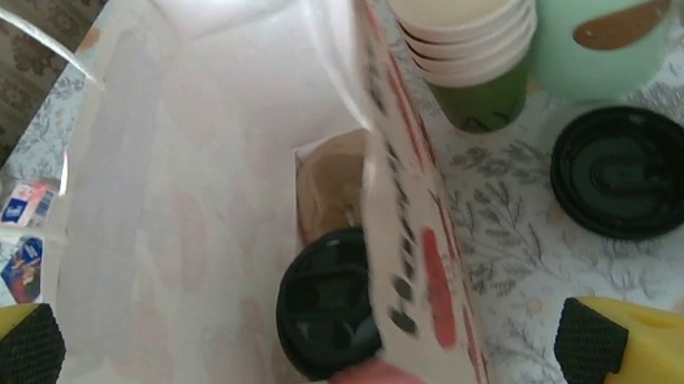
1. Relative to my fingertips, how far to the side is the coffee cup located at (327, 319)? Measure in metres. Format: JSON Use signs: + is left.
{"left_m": -0.012}
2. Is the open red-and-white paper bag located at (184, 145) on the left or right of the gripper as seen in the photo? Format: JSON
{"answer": "left"}
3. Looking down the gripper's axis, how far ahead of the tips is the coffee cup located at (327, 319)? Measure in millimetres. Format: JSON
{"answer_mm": 137}
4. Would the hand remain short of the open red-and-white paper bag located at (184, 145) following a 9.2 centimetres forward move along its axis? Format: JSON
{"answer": true}
